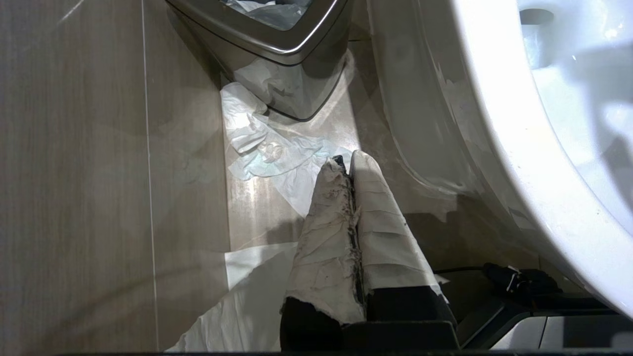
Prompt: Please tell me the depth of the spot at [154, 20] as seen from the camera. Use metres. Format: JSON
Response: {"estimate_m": 0.418}

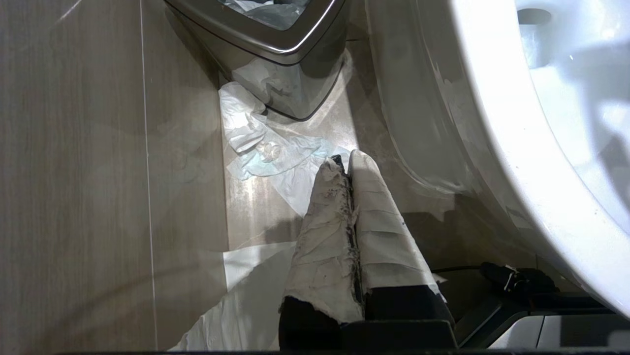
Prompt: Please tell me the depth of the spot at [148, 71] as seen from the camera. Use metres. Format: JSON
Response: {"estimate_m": 0.397}

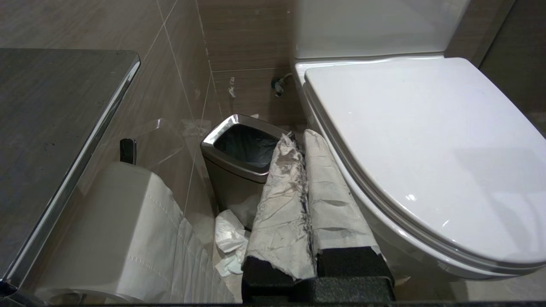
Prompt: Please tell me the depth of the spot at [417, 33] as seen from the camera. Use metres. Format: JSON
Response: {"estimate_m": 0.636}

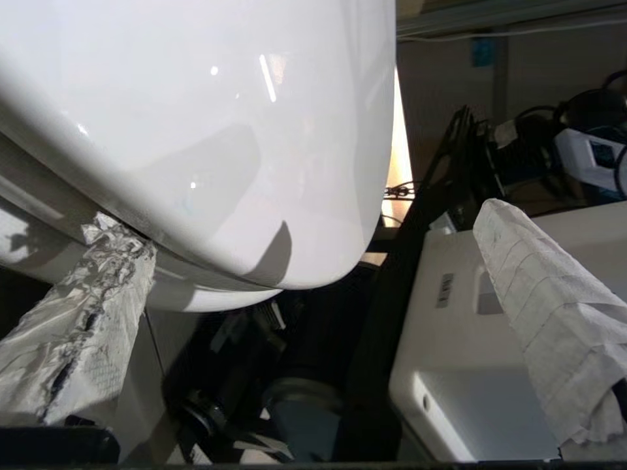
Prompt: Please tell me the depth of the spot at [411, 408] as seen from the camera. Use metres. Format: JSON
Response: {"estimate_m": 0.319}

